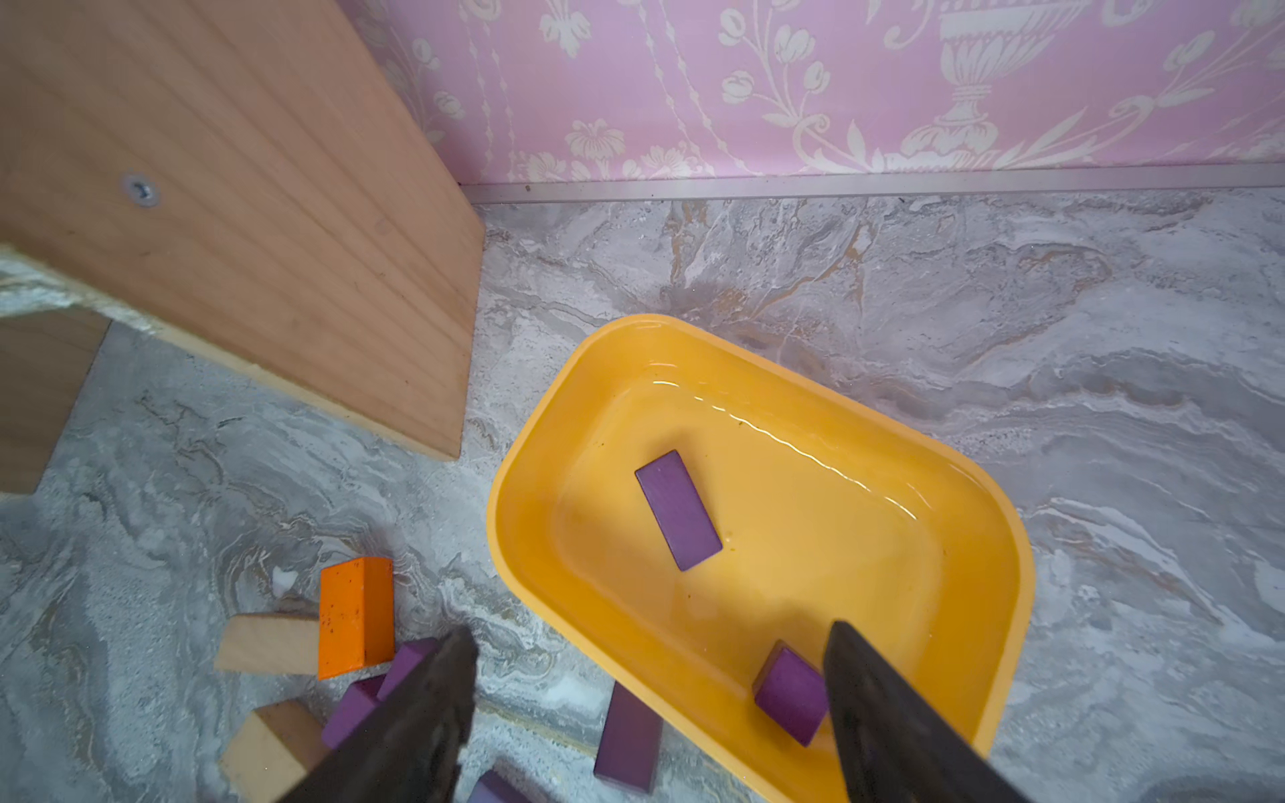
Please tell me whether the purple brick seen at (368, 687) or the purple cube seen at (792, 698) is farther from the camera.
The purple brick
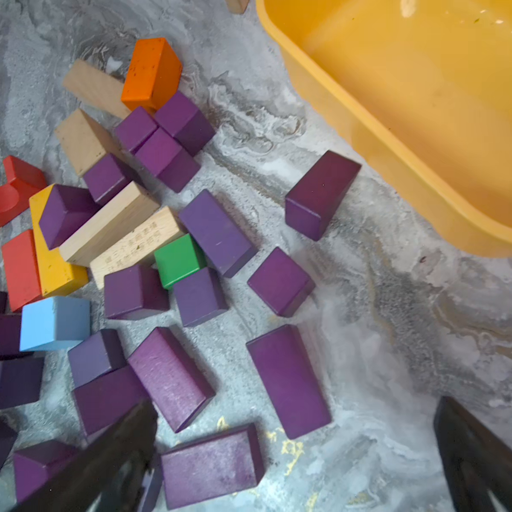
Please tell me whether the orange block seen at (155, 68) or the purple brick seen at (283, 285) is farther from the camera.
The orange block
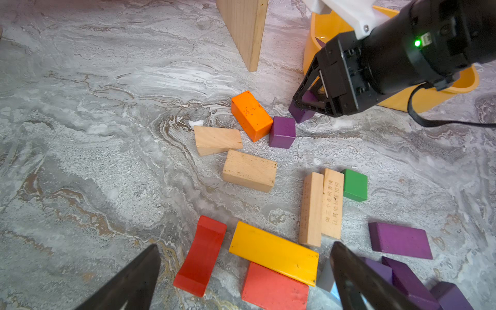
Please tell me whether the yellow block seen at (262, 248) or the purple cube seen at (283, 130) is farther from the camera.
The purple cube
